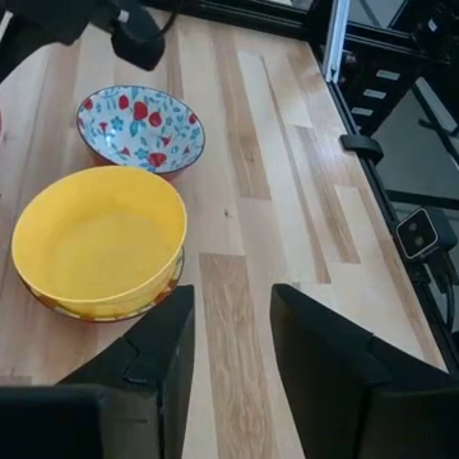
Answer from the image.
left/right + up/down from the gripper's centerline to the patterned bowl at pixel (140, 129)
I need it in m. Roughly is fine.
left 0.07 meters / up 0.01 meters
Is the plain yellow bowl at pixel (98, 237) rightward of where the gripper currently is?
no
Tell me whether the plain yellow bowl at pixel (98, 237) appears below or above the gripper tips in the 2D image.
above
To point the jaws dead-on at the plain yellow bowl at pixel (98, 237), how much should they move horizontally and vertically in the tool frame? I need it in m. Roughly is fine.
left 0.09 meters / down 0.06 meters
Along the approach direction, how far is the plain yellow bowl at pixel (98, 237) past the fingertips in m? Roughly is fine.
~0.21 meters
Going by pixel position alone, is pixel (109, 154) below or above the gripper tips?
above
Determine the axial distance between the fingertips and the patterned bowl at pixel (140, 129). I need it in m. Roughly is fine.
~0.35 meters
